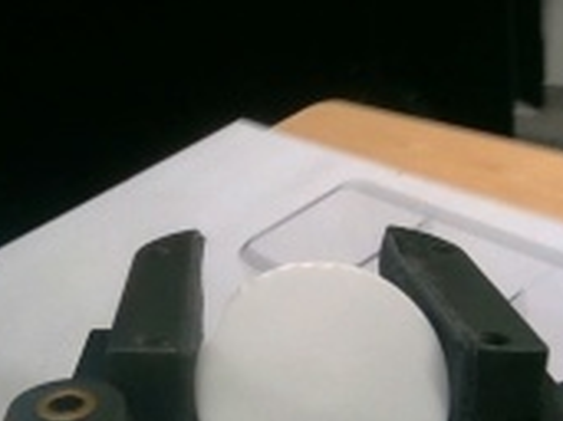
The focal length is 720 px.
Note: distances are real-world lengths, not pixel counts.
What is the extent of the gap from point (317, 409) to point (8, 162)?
0.89 metres

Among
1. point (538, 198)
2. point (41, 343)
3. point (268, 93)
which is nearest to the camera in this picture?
point (41, 343)

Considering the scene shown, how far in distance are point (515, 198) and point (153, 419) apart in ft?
1.46

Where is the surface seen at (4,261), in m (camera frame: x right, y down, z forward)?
(-0.213, 0.039, 0.534)

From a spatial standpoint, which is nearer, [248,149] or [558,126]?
[248,149]

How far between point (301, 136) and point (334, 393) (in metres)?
0.57

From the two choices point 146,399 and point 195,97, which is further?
point 195,97

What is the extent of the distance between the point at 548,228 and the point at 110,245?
0.30m

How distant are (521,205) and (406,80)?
102.6 cm

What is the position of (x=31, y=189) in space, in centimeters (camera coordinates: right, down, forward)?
(-33.1, -2.8, 92.7)

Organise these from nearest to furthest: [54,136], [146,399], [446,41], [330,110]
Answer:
[146,399]
[330,110]
[54,136]
[446,41]

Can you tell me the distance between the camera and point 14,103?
88.9 cm

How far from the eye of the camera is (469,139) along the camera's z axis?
0.57 meters

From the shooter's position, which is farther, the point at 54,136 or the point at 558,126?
the point at 558,126

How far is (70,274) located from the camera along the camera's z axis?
0.50 m

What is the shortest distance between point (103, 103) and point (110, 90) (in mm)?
21

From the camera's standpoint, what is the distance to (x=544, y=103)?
87.47 inches

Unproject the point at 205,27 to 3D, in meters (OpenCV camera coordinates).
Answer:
(-0.115, -0.272, 1.077)

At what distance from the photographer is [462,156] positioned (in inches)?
21.74

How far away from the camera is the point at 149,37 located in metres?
1.01

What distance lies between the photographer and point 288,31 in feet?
3.94

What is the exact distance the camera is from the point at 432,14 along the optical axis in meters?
1.40

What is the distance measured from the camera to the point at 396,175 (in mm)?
524
